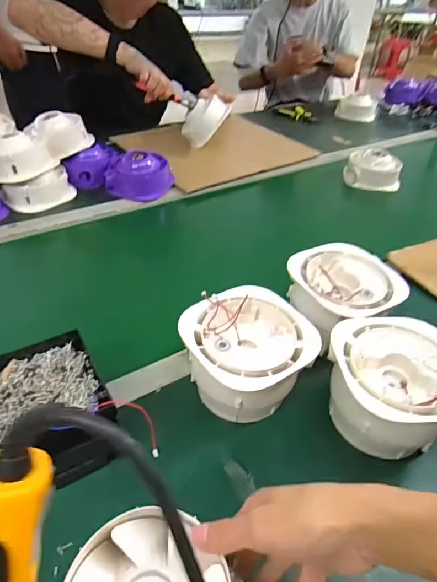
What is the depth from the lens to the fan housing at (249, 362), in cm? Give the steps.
Edges: (180, 338), (321, 339)
Real size parallel to the image plane ≈ 16.9 cm
Apparent size = √((321 − 180)² + (339 − 338)²) = 141 px
Focal length ≈ 400 px
Depth = focal length × real size / apparent size = 400 × 16.9 / 141 = 47.9 cm
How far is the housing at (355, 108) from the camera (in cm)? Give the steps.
Edges: (335, 110), (377, 109)
Real size parallel to the image plane ≈ 15.3 cm
Apparent size = √((377 − 335)² + (110 − 109)²) = 42 px
Depth = focal length × real size / apparent size = 400 × 15.3 / 42 = 145.7 cm
